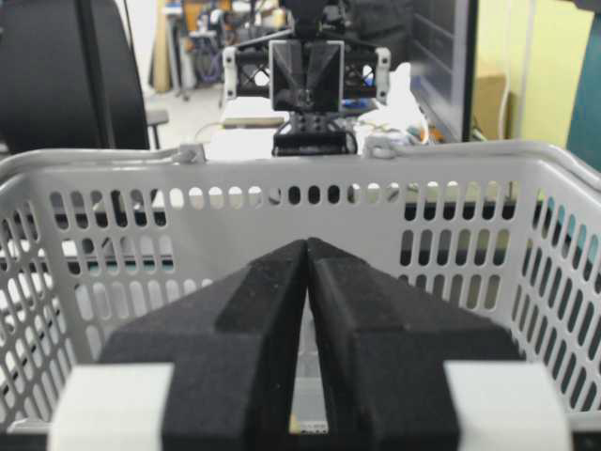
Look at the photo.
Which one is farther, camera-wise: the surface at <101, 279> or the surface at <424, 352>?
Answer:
surface at <101, 279>
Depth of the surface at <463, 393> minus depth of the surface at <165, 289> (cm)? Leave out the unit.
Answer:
-39.9
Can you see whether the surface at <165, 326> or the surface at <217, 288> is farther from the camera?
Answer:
surface at <217, 288>
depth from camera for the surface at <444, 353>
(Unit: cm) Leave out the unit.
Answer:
8.0
